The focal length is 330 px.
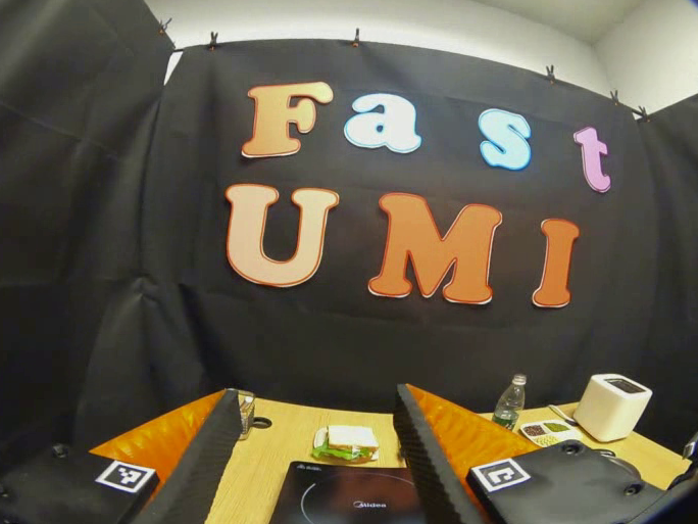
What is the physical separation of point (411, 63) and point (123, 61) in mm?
957

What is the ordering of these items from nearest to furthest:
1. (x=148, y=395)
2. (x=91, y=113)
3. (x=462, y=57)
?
1. (x=91, y=113)
2. (x=148, y=395)
3. (x=462, y=57)

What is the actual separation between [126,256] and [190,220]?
0.239 metres

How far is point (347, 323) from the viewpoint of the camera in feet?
2.912

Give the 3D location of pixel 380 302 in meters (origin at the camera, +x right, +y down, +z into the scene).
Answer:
(0.087, 0.128, 0.891)

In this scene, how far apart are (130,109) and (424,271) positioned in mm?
1030

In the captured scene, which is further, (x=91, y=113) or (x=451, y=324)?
(x=451, y=324)

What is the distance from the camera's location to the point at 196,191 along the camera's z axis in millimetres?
919

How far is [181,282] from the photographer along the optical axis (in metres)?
0.890

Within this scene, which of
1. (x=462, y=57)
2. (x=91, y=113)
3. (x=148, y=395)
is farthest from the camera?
(x=462, y=57)

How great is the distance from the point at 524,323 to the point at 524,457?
0.963 meters

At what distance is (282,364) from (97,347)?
51.7cm

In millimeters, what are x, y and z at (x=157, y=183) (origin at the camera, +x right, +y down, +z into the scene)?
(-593, -278, 867)

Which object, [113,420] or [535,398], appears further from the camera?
[535,398]

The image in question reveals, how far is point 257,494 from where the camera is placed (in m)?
0.400

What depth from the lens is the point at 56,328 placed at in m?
0.491

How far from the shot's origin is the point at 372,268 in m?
0.901

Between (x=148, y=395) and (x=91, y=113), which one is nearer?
(x=91, y=113)

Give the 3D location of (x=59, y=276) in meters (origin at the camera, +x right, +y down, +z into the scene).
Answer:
(-0.633, 0.045, 0.512)

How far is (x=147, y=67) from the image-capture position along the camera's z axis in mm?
740

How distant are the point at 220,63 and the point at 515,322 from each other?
1.423m

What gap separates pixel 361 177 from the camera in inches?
36.24

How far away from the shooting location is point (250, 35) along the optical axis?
3.150 ft
